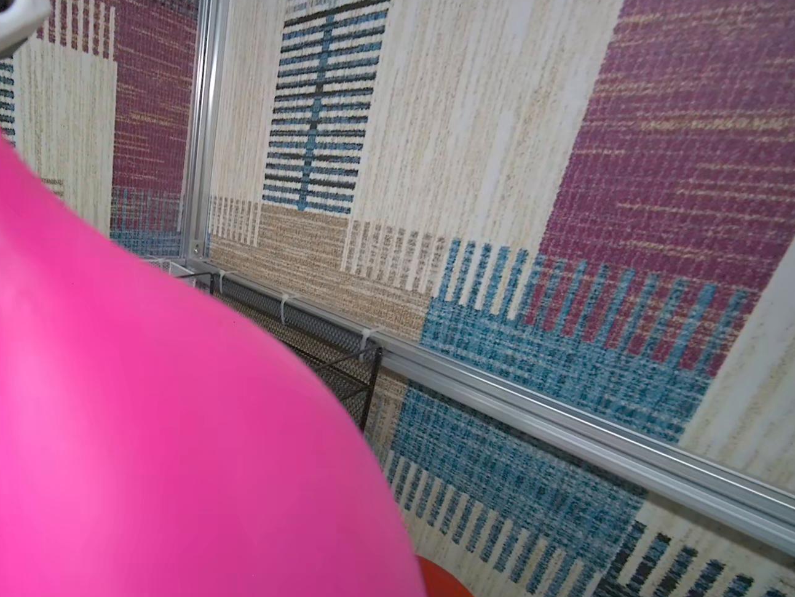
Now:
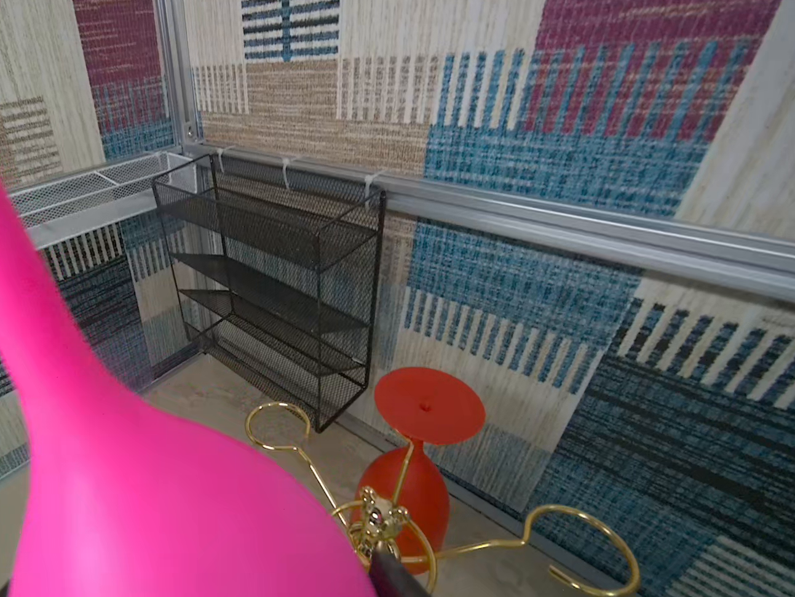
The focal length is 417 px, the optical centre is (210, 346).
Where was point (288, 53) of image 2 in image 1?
[303, 203]
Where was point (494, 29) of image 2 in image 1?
[500, 227]
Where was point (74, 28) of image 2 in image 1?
[110, 133]
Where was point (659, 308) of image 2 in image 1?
[664, 539]
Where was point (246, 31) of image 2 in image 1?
[267, 176]
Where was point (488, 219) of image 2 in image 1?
[484, 400]
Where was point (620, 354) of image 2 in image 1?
[621, 582]
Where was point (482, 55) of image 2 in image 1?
[487, 246]
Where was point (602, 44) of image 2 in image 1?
[603, 263]
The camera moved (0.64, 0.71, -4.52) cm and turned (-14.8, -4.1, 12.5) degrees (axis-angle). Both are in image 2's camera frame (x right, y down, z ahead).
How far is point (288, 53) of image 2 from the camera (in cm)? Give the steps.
In image 1: (303, 203)
Lens distortion: small, but non-square pixels can throw off triangulation
Estimated depth ≈ 54.0 cm
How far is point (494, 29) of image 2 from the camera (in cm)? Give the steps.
In image 1: (500, 227)
Lens distortion: small, but non-square pixels can throw off triangulation
Estimated depth ≈ 37.5 cm
